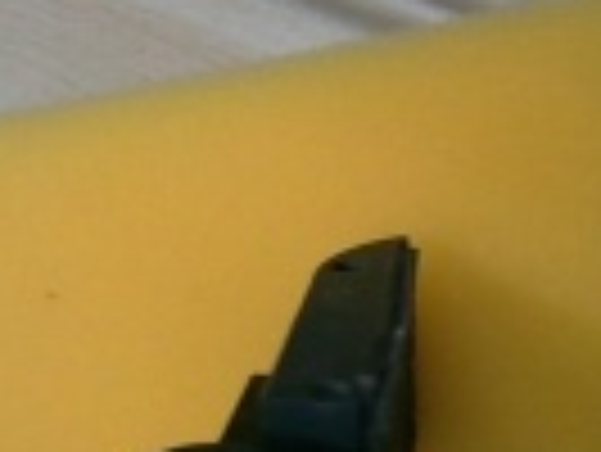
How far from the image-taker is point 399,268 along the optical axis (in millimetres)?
89

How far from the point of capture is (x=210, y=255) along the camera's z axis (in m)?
0.101

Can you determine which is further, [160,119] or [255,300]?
[160,119]

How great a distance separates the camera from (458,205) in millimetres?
92

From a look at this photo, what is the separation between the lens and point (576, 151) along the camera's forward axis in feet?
0.299

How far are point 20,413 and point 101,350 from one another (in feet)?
0.051

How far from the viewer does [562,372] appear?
0.096 metres

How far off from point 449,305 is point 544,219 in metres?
0.012

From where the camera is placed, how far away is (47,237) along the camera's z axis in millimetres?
131

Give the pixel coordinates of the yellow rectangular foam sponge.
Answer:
(110, 282)

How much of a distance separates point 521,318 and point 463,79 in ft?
0.078

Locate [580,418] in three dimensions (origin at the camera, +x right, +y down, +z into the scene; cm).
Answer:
(2.9, 2.0, 9.9)

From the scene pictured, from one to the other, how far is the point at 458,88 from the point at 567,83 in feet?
0.034

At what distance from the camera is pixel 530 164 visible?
9.1 cm

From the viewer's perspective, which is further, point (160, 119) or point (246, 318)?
point (160, 119)

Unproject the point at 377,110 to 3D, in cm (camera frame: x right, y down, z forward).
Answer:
(0.8, -1.1, 9.6)

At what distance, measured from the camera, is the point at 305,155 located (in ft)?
0.324
